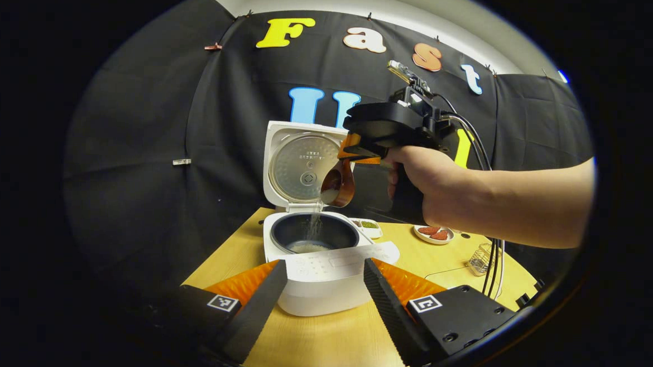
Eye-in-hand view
> distance camera the white rice cooker at <322, 278>
0.214 meters.
> Work out how far pixel <202, 280> is from the dark inner pot at <314, 233>.
0.346 meters.
> Need depth of the dark inner pot at <314, 233> from the camera.
0.494 meters.
> Is pixel <278, 137> more remote from the camera than pixel <257, 119>? Write 1 for yes and 0 for no.
0
> Find the depth of pixel <310, 146>.
0.414 meters.
